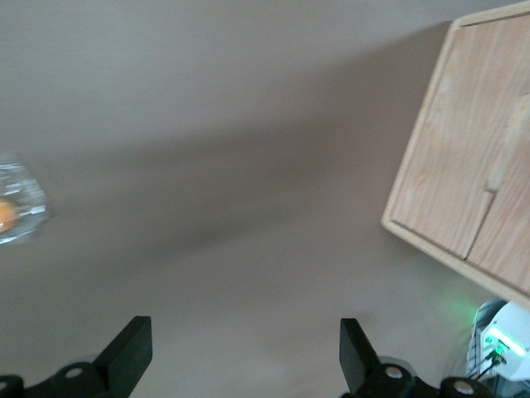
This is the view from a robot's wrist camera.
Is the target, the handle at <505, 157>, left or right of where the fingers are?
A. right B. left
A.
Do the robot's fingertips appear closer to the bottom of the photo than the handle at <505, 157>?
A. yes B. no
A.
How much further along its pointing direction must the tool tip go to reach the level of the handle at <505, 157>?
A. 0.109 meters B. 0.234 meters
B.
